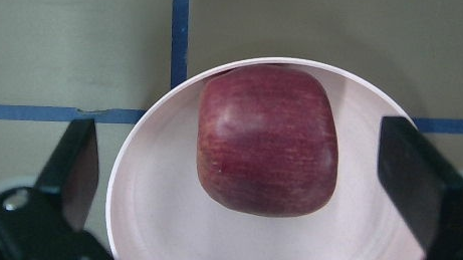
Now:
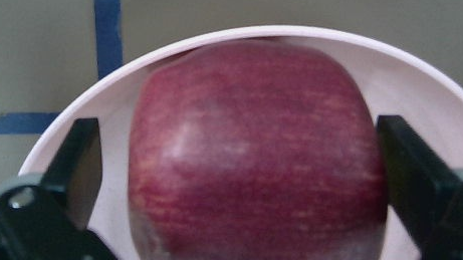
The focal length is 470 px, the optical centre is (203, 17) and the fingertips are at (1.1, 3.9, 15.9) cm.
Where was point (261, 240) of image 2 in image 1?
[268, 163]
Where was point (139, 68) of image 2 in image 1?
[199, 80]
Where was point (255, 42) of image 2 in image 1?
[269, 65]
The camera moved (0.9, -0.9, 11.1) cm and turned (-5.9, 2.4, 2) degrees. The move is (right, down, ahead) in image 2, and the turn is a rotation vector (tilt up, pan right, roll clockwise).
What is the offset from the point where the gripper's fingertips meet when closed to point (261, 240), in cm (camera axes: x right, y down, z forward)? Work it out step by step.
In image 1: (268, 163)
Lens distortion: small
Without the rotation = (268, 163) rotated by (5.9, -2.4, -2) degrees = (251, 109)
Disparity in y = 109 - 240 = -131 px
Pixels from centre = 109 - 17 = 92 px
Depth = (focal length * move down - pixels from centre * move ahead) / disparity = (470 * (-0.9) - 92 * 11.1) / (-131) = (-423 - 1021.2) / (-131) = -1444.2 / (-131) = 11.0 cm
Right of the camera = (x - centre x) * depth / focal length = (261 - 203) * 11.0 / 470 = 1.4 cm
Down from the camera = (y - centre y) * depth / focal length = (240 - 17) * 11.0 / 470 = 5.2 cm
From the fingertips = (right, down, depth) - fingertips = (1.4, 5.2, 11.0) - (1.1, 3.9, 15.9) = (0.3, 1.3, -4.9) cm
Between the fingers? no
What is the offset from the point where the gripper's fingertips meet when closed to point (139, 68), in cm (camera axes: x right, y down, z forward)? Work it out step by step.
In image 1: (199, 80)
Lens distortion: small
Without the rotation = (199, 80) rotated by (5.9, -2.4, -2) degrees = (181, 32)
Disparity in x = 181 - 139 = 42 px
Pixels from centre = 181 - 203 = -22 px
Depth = (focal length * move right - pixels from centre * move ahead) / disparity = (470 * 0.9 - (-22) * 11.1) / 42 = (423 - (-244.2)) / 42 = 667.2 / 42 = 15.9 cm
Right of the camera = (x - centre x) * depth / focal length = (139 - 203) * 15.9 / 470 = -2.2 cm
Down from the camera = (y - centre y) * depth / focal length = (68 - 17) * 15.9 / 470 = 1.7 cm
From the fingertips = (right, down, depth) - fingertips = (-2.2, 1.7, 15.9) - (1.1, 3.9, 15.9) = (-3.3, -2.2, 0.0) cm
Between the fingers? no
